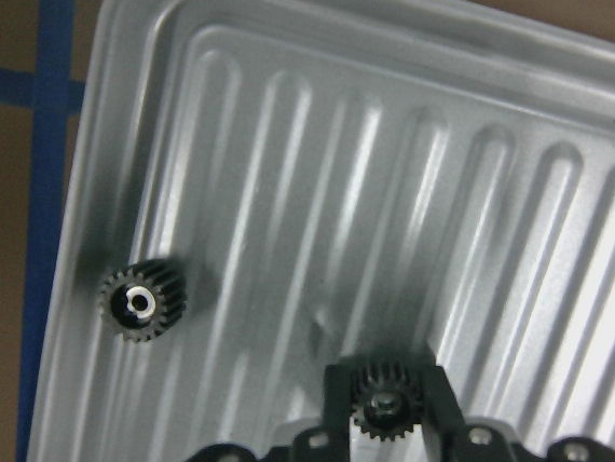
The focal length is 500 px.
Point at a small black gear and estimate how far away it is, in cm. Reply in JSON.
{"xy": [386, 392], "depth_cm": 14.1}
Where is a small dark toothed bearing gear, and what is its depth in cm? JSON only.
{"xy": [142, 295], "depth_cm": 14.3}
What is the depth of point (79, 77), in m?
0.14
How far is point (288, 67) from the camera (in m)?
0.14
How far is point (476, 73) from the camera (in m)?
0.14
